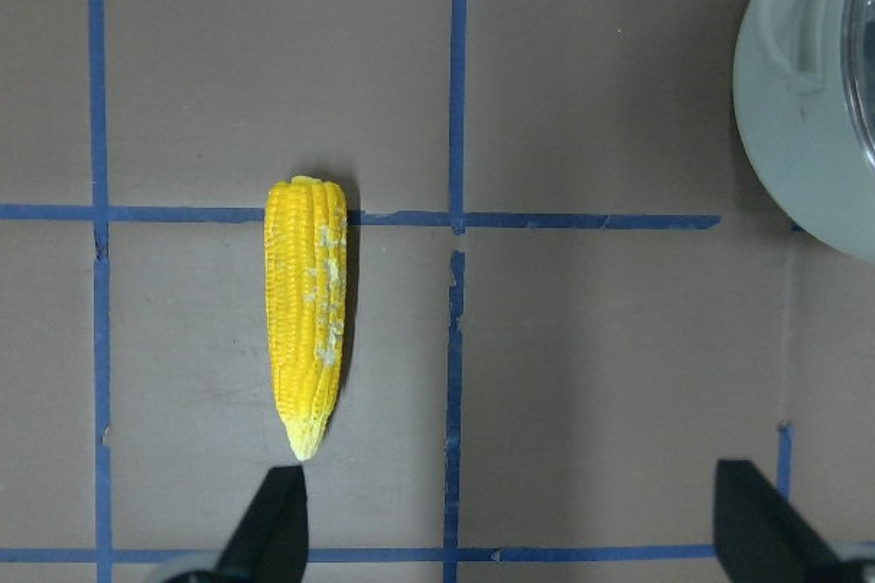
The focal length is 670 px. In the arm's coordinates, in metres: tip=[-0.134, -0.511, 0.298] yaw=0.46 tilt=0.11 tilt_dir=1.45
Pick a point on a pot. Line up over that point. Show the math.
Pot: pixel (832, 93)
Spot straight below the gripper: (448, 314)
Offset right in the image ≈ 0.197 m
Offset up in the image ≈ 0.125 m
Image right, in the arm's axes = (cos(yaw), sin(yaw)) = (cos(0.46), sin(0.46)) = (0.896, 0.444)
Image up, in the arm's axes = (-sin(yaw), cos(yaw)) = (-0.444, 0.896)
Move = offset right · image right + offset up · image up = 0.197 · (0.896, 0.444) + 0.125 · (-0.444, 0.896) = (0.121, 0.199) m
New position = tip + move = (-0.134, -0.511) + (0.121, 0.199) = (-0.013, -0.312) m
Distance to move = √(0.121² + 0.199²) = 0.233 m
Lined up before moving (within 0.02 m)? 0.233 ≥ 0.02, so no
